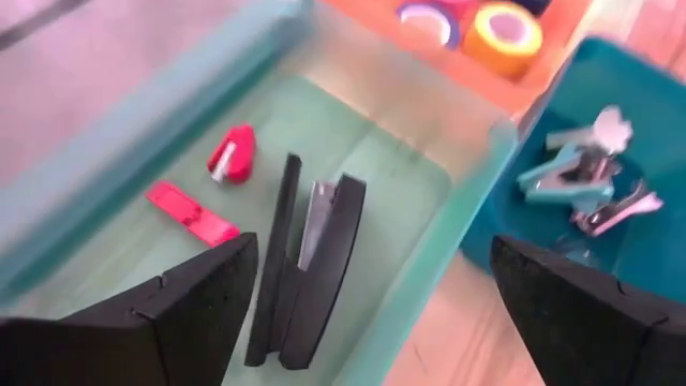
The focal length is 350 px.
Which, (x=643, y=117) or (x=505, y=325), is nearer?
(x=505, y=325)

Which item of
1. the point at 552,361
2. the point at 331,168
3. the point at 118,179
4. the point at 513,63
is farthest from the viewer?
the point at 513,63

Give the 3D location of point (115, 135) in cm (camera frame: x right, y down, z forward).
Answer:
(-12.9, -3.4, 19.3)

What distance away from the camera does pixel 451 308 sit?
226 millimetres

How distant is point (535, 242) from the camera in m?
0.248

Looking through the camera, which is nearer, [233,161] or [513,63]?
[233,161]

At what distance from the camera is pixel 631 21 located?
0.371m

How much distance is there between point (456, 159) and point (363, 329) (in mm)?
141

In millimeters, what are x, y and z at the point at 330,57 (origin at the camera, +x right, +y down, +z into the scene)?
(-11, -104, 260)

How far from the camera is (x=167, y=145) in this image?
226 millimetres

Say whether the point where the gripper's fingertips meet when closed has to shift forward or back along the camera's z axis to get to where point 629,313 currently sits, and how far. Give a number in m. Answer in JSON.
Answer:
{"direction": "back", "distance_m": 0.048}

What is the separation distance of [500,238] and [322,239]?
11.6cm

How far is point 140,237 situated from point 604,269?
0.317 metres

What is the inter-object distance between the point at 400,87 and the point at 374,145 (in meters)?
0.048

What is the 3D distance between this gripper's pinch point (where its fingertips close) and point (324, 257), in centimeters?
9.3

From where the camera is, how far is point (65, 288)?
0.656ft

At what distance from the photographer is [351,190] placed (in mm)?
218

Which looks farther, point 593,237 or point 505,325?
point 593,237

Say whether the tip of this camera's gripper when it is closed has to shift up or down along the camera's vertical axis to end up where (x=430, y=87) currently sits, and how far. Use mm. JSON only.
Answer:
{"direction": "up", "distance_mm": 90}

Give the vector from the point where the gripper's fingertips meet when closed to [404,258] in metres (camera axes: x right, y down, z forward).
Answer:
(0.030, 0.023, 0.126)

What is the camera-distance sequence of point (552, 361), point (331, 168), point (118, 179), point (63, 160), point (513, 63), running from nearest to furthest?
1. point (552, 361)
2. point (63, 160)
3. point (118, 179)
4. point (331, 168)
5. point (513, 63)

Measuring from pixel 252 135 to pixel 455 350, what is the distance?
0.642 ft

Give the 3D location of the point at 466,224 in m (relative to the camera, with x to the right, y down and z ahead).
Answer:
(0.062, 0.015, 0.178)

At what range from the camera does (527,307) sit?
0.090 meters

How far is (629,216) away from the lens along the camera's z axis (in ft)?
0.862

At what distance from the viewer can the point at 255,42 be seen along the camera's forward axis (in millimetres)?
238

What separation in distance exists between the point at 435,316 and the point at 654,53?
1.210ft
